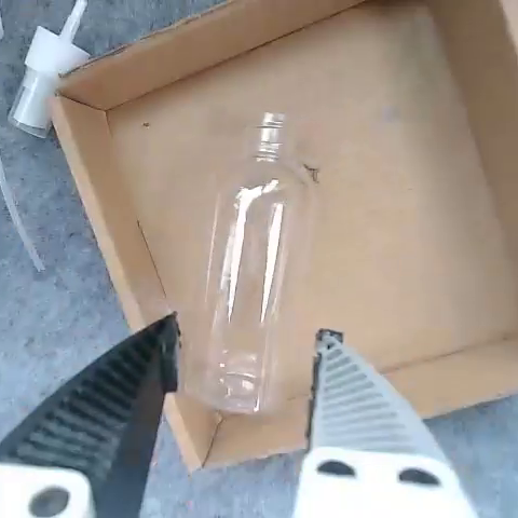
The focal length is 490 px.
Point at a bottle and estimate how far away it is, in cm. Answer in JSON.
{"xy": [262, 202], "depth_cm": 20.4}
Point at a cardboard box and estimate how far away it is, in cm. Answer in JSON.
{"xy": [409, 96], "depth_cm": 19.0}
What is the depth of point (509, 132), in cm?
17.9
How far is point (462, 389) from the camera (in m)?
0.176
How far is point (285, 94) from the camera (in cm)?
19.7
